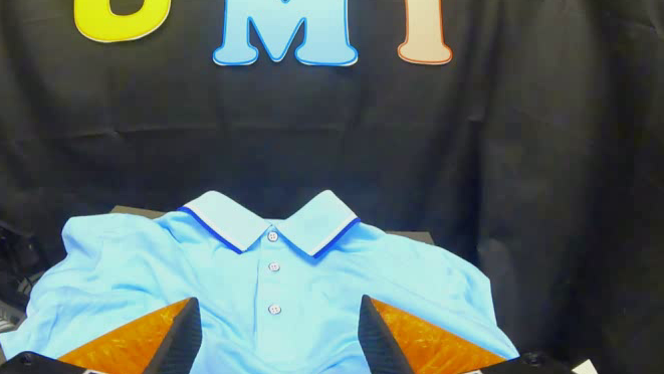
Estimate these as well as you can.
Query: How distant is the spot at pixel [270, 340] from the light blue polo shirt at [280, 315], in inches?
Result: About 1 in
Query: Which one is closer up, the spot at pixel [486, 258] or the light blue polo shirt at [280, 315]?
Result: The light blue polo shirt at [280, 315]
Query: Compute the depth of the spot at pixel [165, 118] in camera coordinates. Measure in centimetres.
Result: About 74 cm
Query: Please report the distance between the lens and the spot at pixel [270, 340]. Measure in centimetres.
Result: About 20 cm
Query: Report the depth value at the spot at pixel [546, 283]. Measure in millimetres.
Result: About 743 mm
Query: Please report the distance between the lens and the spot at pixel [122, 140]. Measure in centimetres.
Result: About 73 cm
